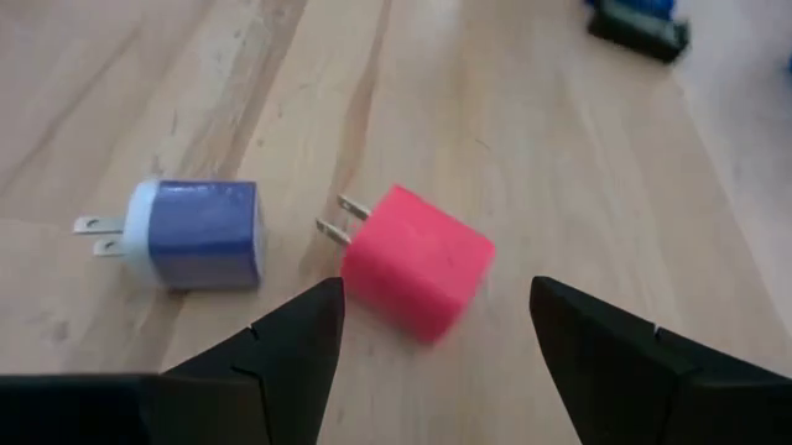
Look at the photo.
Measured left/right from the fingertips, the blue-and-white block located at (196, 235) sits 6.8 cm to the left.
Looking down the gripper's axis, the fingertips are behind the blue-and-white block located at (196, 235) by 1.2 cm.
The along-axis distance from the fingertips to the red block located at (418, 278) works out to 0.9 cm.
